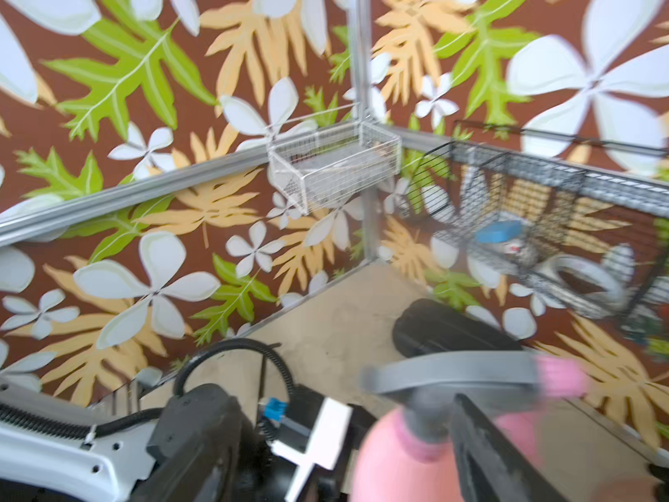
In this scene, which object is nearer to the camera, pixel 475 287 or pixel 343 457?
pixel 343 457

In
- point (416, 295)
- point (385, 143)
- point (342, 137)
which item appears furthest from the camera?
point (416, 295)

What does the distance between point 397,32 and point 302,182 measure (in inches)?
14.09

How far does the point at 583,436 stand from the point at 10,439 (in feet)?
2.437

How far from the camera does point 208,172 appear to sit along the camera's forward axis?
576 mm

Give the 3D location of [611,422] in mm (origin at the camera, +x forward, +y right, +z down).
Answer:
(498, 507, 292)

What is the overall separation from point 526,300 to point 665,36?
415mm

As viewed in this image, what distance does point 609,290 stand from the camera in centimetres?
35.6

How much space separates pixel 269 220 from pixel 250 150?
0.172 meters

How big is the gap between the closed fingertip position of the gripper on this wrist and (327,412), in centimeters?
12.5

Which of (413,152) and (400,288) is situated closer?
(413,152)

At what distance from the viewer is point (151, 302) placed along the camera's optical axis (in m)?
0.640

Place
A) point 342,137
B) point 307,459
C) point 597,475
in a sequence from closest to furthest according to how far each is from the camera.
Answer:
point 307,459, point 597,475, point 342,137

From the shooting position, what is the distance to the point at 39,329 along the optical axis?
1.784 ft

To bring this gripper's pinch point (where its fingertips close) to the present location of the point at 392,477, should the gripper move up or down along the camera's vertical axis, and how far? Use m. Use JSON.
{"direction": "down", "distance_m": 0.063}

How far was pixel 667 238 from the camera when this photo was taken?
0.350m

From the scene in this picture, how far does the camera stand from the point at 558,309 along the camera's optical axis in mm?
516

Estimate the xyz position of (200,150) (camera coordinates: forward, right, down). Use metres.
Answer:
(0.572, -0.266, -0.187)

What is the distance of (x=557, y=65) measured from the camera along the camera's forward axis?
1.242ft

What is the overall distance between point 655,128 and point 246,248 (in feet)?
2.414

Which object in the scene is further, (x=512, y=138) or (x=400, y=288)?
(x=400, y=288)

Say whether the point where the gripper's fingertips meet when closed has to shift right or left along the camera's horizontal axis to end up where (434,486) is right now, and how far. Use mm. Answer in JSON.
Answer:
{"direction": "right", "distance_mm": 48}

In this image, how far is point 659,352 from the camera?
0.289 m

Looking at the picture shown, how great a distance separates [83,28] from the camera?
0.424m

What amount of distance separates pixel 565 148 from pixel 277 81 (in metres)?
0.539

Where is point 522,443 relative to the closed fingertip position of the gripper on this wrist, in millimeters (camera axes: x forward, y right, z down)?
(55, 99, 47)

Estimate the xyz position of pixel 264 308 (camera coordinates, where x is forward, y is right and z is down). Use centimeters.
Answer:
(82.9, -20.4, 15.8)
